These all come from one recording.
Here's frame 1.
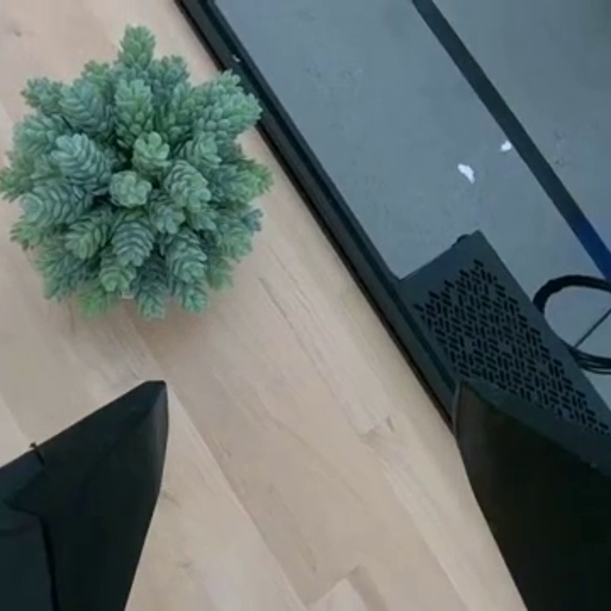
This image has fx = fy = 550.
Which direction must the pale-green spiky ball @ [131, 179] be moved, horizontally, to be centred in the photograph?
right
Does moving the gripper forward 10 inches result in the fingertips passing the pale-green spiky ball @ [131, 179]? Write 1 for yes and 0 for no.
1
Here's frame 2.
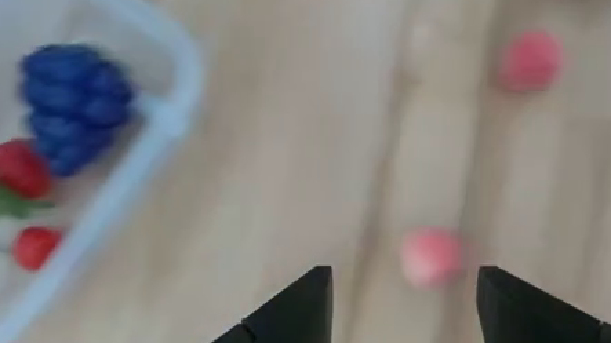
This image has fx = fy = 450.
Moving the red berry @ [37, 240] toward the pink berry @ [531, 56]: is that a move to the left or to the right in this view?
right
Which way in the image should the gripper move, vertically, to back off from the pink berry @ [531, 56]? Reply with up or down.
down
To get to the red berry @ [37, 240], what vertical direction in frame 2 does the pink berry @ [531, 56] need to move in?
down
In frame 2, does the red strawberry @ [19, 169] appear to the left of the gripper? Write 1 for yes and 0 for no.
1
